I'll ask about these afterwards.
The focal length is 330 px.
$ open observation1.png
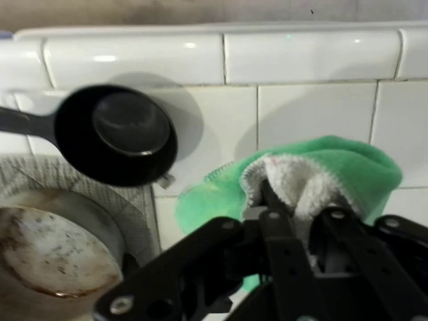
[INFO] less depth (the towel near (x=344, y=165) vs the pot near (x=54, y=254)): towel
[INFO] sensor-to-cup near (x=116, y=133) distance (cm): 32.0
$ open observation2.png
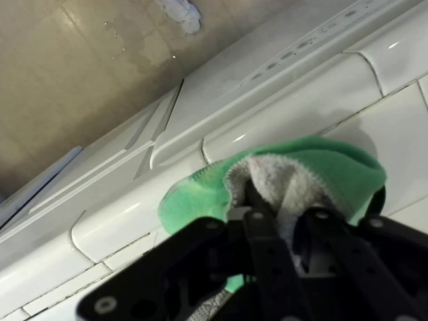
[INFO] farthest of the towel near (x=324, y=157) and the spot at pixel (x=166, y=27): spot at pixel (x=166, y=27)
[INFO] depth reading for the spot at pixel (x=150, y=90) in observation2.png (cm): 120.9
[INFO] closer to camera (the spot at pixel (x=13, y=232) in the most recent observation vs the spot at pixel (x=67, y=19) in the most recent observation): spot at pixel (x=13, y=232) in the most recent observation
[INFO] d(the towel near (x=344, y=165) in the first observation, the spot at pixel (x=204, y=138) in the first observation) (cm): 18.8
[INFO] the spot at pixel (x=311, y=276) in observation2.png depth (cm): 9.6
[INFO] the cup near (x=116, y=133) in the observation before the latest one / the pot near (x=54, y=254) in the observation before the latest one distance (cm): 15.8
